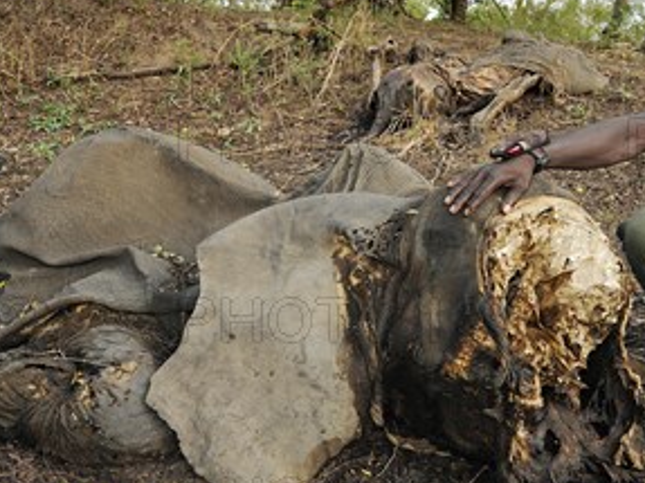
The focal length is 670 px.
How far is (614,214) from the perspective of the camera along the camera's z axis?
3.86 m

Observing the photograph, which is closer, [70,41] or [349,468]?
[349,468]

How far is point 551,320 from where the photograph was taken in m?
1.70

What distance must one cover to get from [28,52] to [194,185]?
474 centimetres

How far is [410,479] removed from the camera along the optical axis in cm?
194

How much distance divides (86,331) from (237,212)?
0.77 meters

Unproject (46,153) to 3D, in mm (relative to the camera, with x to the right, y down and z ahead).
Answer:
(-1949, -639, 5014)

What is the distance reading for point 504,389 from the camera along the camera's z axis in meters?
1.68

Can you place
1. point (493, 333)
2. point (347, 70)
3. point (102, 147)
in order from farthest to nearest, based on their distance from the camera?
1. point (347, 70)
2. point (102, 147)
3. point (493, 333)

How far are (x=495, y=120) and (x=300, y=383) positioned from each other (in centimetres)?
368

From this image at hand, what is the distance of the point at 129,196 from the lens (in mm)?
2818

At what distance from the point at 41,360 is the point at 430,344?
1.24 metres

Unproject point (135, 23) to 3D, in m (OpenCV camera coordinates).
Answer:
(-1.99, -2.37, 7.39)

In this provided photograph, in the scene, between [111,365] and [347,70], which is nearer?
[111,365]

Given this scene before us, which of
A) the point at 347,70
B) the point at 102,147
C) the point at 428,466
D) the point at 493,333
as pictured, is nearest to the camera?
the point at 493,333

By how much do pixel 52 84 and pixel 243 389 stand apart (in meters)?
5.63

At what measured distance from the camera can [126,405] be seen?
2071 mm

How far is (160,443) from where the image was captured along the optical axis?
2.06 metres

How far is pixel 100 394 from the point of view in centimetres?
208

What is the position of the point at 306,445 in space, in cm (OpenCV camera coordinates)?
(-4, 57, 194)

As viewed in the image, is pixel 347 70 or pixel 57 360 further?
pixel 347 70

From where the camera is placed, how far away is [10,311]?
8.85 feet

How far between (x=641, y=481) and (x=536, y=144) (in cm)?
95
